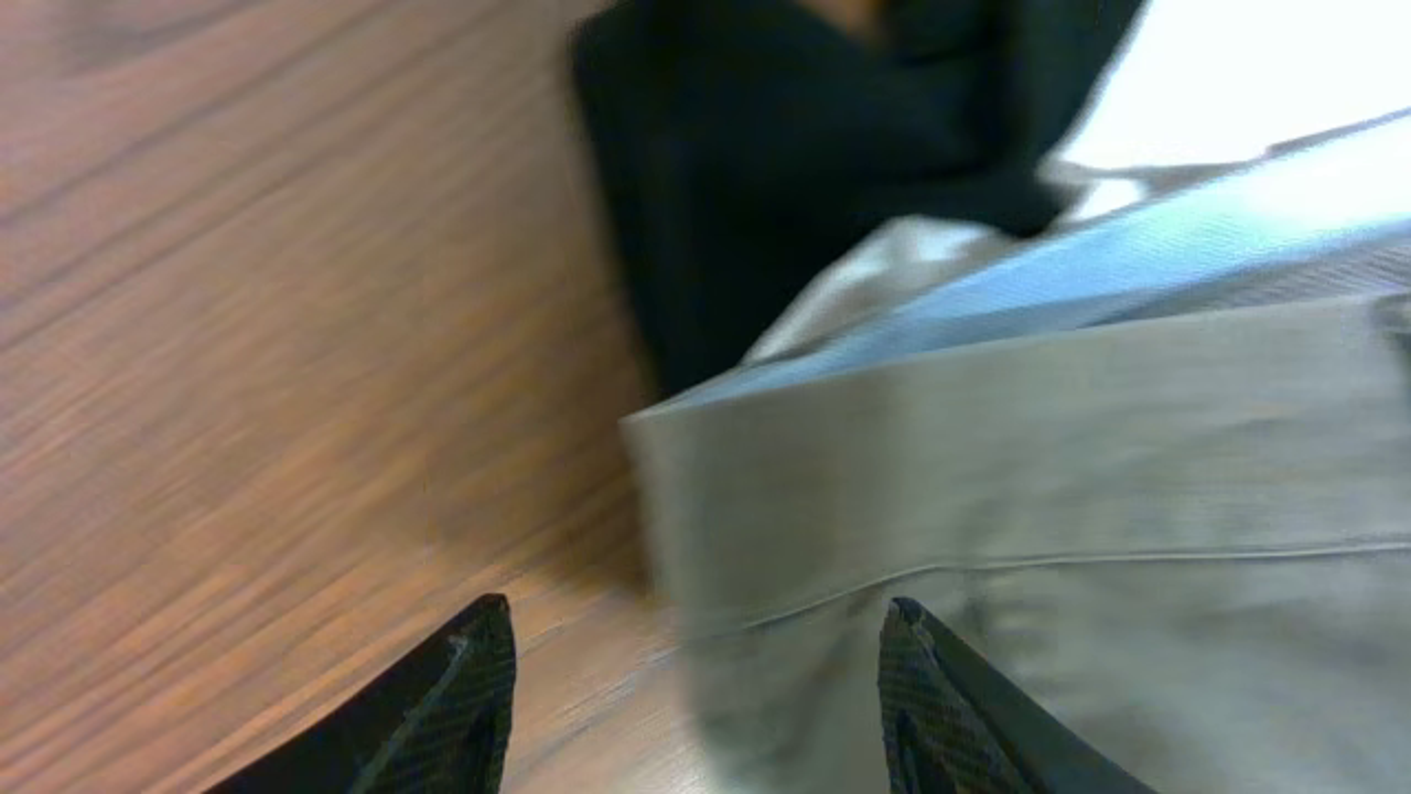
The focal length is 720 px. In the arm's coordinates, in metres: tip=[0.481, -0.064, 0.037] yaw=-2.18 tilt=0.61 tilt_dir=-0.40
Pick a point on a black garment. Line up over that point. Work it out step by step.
Black garment: pixel (781, 135)
Spot straight below the gripper: (732, 612)
Error right in the picture ≈ 0.011 m
Error up in the picture ≈ 0.096 m
Picture right, in the arm's axes = (cos(yaw), sin(yaw)) = (cos(-2.18), sin(-2.18)) = (-0.572, -0.820)
Picture up, in the arm's axes = (-sin(yaw), cos(yaw)) = (0.820, -0.572)
Move = error right · picture right + error up · picture up = 0.011 · (-0.572, -0.820) + 0.096 · (0.820, -0.572) = (0.072, -0.064) m
New position = tip + move = (0.481, -0.064) + (0.072, -0.064) = (0.553, -0.128) m
Length of the move = √(0.072² + (-0.064)²) = 0.096 m
Lined up before the move (within 0.02 m)? 0.096 ≥ 0.02, so no
